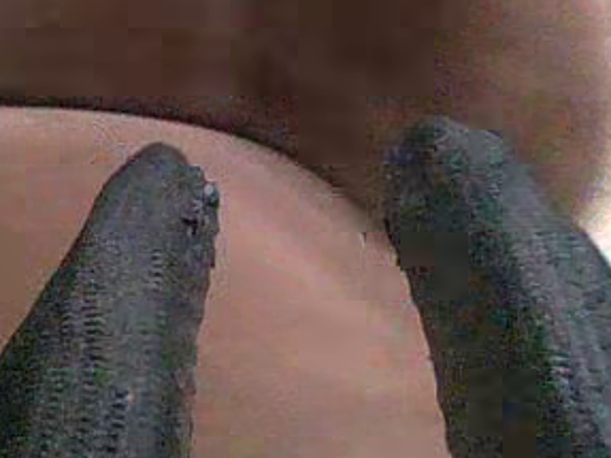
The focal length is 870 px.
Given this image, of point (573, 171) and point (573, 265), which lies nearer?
point (573, 265)

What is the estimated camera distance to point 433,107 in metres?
0.636

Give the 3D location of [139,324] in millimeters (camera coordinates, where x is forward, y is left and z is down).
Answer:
(70, 13, 8)

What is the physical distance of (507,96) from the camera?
23.74 inches

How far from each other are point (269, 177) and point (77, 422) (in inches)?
27.44

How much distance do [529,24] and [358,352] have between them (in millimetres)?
252

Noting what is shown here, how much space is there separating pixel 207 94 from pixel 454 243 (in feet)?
2.394

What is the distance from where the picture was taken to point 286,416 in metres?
0.547

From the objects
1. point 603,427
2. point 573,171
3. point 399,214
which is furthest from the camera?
point 573,171

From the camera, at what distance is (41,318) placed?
69 millimetres

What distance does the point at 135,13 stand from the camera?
74.9 centimetres

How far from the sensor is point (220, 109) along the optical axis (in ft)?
2.626

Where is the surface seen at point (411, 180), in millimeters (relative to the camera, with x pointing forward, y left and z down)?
(95, -11, -5)

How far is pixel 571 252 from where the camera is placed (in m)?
0.075

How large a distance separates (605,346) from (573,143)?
564 mm

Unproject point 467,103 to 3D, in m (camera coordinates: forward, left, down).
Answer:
(0.618, -0.113, -0.089)

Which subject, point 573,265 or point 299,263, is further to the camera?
point 299,263

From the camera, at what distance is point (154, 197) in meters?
0.089

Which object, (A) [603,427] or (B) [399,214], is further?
(B) [399,214]

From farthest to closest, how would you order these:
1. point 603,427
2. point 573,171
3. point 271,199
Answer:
point 271,199
point 573,171
point 603,427

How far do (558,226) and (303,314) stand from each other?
0.539 metres

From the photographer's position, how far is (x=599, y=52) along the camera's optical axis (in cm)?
59.6

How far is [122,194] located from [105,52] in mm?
715
